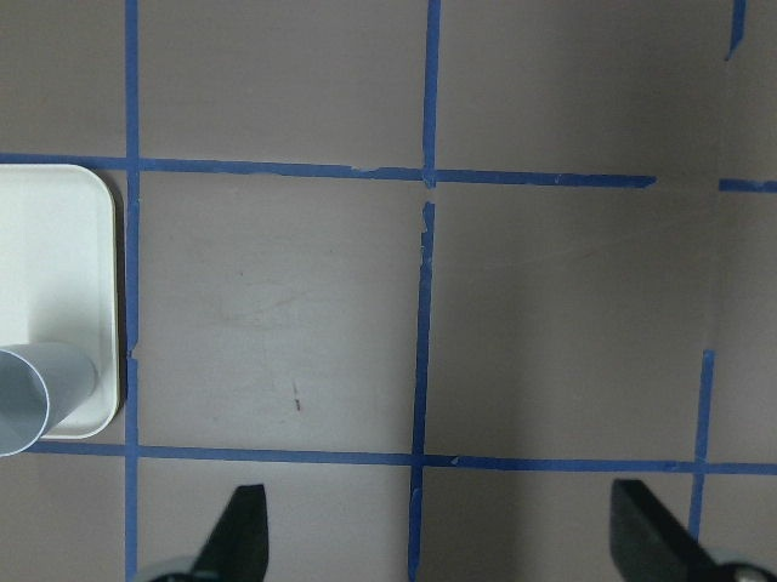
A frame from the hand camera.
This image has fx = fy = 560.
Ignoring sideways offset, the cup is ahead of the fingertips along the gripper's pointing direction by 23 cm.
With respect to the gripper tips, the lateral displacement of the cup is 26 cm left.
